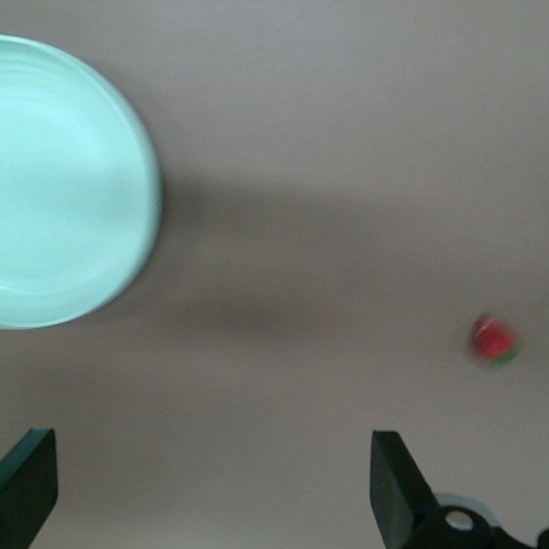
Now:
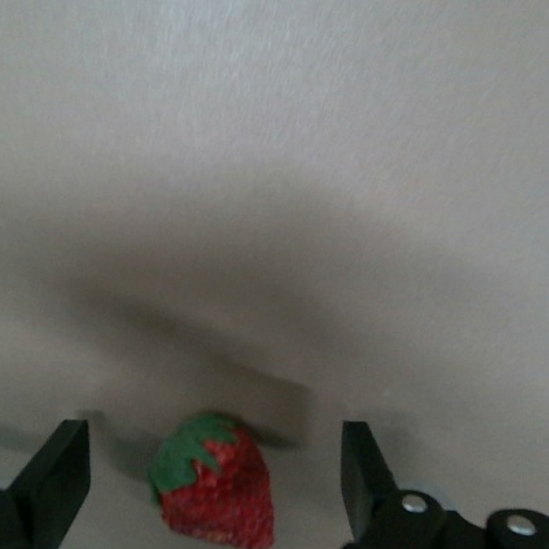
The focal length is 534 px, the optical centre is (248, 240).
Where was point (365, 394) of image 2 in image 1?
[534, 273]
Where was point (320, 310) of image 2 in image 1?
[510, 247]
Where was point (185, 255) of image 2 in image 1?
[457, 242]
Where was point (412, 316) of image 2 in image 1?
[545, 239]
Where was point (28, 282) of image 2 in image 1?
[402, 269]
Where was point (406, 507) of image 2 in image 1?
on the gripper
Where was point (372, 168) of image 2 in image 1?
[518, 190]
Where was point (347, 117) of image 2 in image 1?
[505, 176]
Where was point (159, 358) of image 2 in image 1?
[455, 282]
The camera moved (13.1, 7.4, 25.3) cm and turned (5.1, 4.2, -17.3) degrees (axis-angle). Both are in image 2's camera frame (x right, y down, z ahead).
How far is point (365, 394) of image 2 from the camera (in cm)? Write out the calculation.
Match in image 1: (534, 273)
Lens distortion: small
Without the rotation = (534, 273) rotated by (-5.1, -4.2, 17.3) degrees = (461, 395)
Disparity in x = 461 - 365 = 96 px
Pixels from centre = 461 - 248 = 213 px
Depth = (focal length × move right - pixels from centre × move ahead) / disparity = (534 × 13.1 - 213 × 25.3) / 96 = (6995.4 - 5388.9) / 96 = 1606.5 / 96 = 16.7 cm
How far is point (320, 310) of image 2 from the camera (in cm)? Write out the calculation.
Match in image 1: (510, 247)
Lens distortion: small
Without the rotation = (510, 247) rotated by (-5.1, -4.2, 17.3) degrees = (446, 364)
Disparity in x = 446 - 320 = 126 px
Pixels from centre = 446 - 248 = 198 px
Depth = (focal length × move right - pixels from centre × move ahead) / disparity = (534 × 13.1 - 198 × 25.3) / 126 = (6995.4 - 5009.4) / 126 = 1986 / 126 = 15.8 cm
